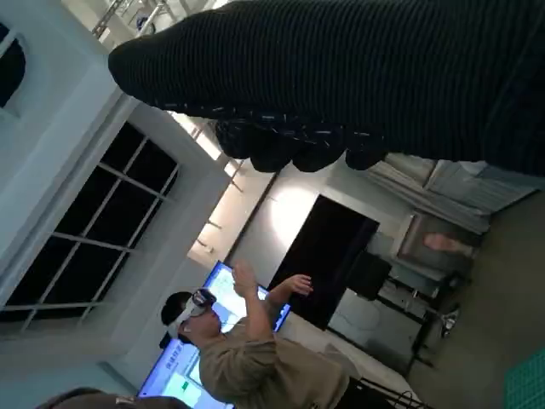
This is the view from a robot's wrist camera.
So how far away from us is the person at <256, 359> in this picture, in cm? 97.4 cm
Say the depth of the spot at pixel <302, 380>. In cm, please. 109.4 cm
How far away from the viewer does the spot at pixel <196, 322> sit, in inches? 47.7 in
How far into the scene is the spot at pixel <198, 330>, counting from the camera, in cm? 119.0 cm
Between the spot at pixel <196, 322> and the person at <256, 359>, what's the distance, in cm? 32.8 cm
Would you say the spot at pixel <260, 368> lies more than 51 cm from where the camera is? yes
